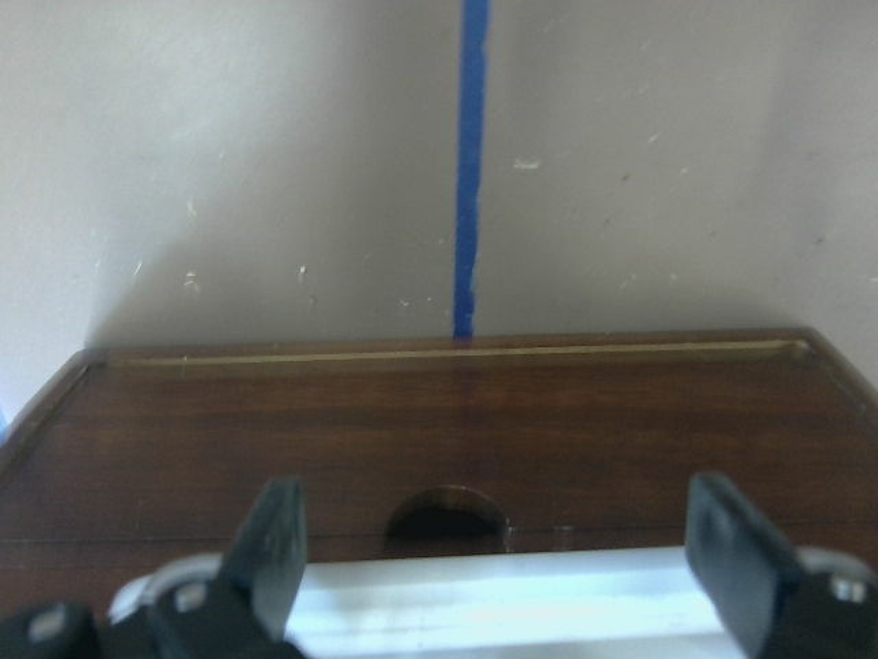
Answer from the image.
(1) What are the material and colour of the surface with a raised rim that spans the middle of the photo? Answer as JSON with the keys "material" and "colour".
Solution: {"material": "wood", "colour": "dark brown"}
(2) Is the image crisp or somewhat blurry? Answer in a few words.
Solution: Somewhat blurry
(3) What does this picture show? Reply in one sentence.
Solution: A gripper's dark fingers and a white object are in front of a dark brown wooden surface with a rounded cutout, with a scuffed grey surface and a strip of blue tape beyond it.
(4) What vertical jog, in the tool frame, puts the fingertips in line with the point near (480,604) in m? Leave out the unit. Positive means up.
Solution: -0.060
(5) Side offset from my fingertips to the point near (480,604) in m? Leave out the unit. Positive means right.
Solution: -0.002
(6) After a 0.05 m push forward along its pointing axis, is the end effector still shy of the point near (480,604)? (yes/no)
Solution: No
